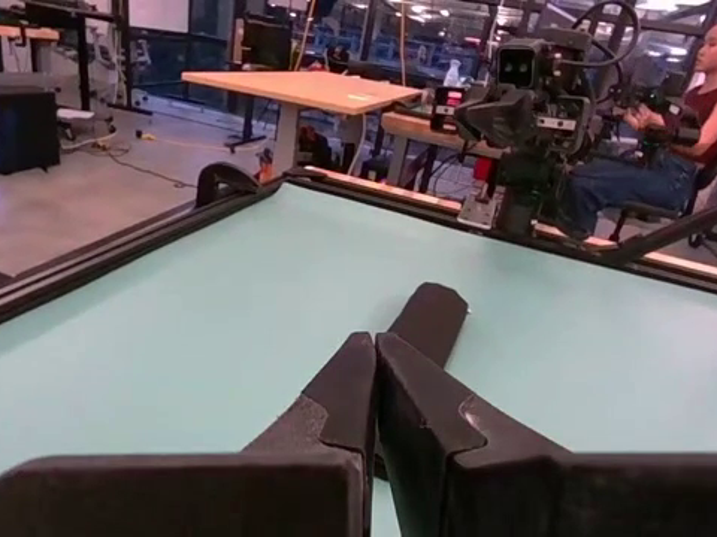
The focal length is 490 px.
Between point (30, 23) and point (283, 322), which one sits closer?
point (283, 322)

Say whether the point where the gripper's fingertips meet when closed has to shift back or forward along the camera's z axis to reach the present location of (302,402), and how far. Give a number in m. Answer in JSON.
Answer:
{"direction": "back", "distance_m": 0.038}

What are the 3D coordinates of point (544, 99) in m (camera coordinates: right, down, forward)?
(0.206, -0.189, 0.552)

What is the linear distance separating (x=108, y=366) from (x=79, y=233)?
7.231 feet

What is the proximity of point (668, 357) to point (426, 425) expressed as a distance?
20.34 inches

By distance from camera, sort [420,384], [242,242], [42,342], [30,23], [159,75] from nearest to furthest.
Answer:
1. [420,384]
2. [42,342]
3. [242,242]
4. [30,23]
5. [159,75]

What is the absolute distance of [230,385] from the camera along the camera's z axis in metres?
0.34

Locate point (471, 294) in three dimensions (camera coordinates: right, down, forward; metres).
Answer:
(0.124, 0.029, 0.544)

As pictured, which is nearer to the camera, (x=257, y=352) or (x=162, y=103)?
(x=257, y=352)

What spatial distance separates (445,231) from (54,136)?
3.10 m

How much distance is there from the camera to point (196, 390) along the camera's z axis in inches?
12.89

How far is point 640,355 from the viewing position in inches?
18.99

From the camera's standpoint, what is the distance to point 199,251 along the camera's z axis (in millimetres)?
524

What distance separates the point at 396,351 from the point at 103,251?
0.45 m

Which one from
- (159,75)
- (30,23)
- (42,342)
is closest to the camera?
(42,342)

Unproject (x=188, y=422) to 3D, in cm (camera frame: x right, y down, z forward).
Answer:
(-10.8, 9.8, 29.9)

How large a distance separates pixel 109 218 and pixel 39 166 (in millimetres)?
969

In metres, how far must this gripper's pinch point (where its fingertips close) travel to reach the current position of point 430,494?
0.04

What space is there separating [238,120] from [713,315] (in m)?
3.87

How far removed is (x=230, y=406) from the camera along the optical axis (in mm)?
318

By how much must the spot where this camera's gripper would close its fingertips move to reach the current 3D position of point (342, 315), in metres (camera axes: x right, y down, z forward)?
(-0.019, 0.024, 0.343)

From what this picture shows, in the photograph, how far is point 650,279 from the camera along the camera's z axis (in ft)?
2.25

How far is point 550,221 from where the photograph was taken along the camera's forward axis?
73.0 centimetres

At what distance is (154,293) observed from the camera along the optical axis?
431mm

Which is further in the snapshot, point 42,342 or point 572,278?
point 572,278

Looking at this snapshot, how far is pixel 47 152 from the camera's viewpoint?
2.92 metres

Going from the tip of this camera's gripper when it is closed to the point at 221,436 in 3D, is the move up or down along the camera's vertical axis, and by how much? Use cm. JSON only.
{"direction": "down", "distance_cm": 8.4}
